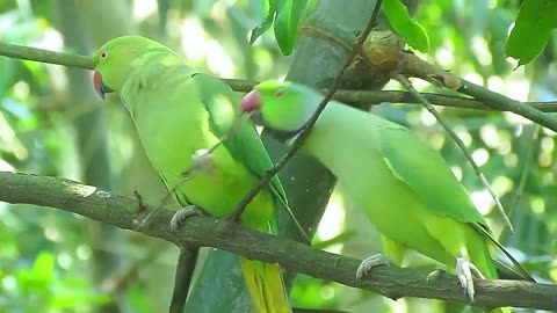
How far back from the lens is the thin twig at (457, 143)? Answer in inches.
about 41.1 in
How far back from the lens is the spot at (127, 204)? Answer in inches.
about 41.5 in
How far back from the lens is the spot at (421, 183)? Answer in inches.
about 43.6 in
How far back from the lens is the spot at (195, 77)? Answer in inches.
about 45.4 in
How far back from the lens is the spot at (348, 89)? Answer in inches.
about 47.0 in
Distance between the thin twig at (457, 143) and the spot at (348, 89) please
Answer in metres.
about 0.172 m
